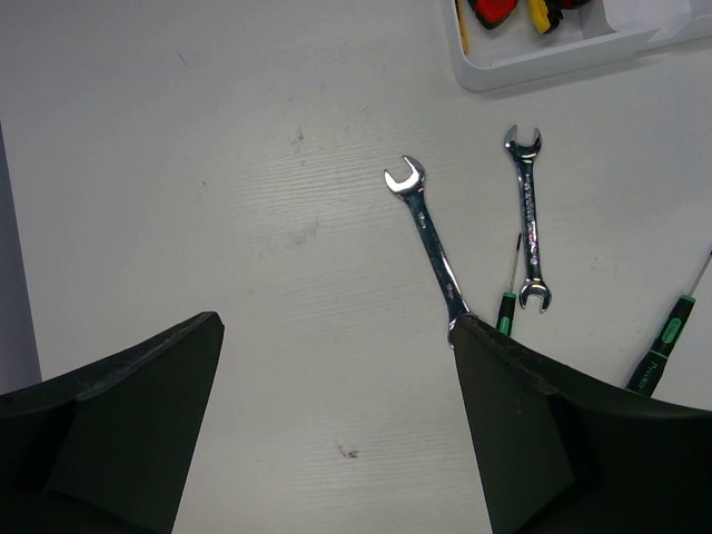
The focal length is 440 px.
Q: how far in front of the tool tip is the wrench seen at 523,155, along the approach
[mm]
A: Approximately 214 mm.
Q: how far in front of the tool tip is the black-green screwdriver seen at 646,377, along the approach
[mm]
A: Approximately 66 mm.
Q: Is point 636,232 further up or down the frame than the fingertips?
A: Up.
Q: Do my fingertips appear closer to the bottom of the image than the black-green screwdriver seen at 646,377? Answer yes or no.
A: No.
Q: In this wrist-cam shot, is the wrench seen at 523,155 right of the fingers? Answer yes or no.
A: Yes.
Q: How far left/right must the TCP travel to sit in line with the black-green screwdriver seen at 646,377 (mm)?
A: Right 230 mm.
